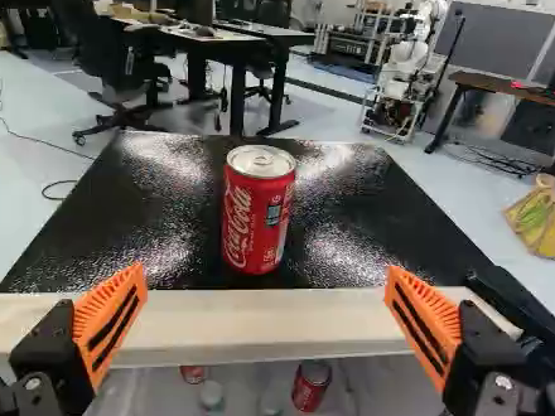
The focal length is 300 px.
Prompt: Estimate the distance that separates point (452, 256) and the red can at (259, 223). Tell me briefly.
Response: The distance from point (452, 256) to the red can at (259, 223) is 22.8 cm.

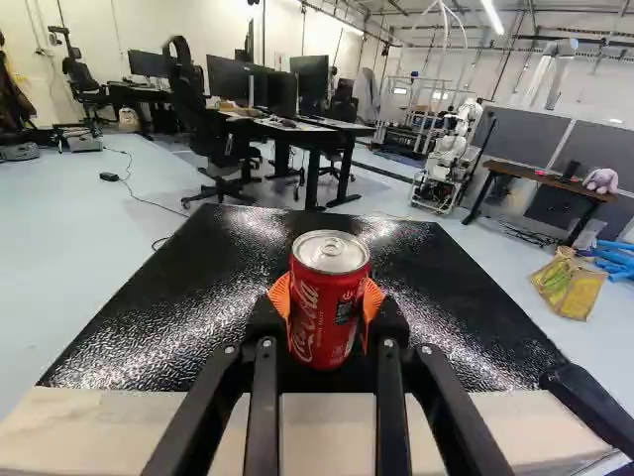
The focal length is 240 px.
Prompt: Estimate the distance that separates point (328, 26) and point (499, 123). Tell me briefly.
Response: The distance from point (328, 26) to point (499, 123) is 568.4 cm.

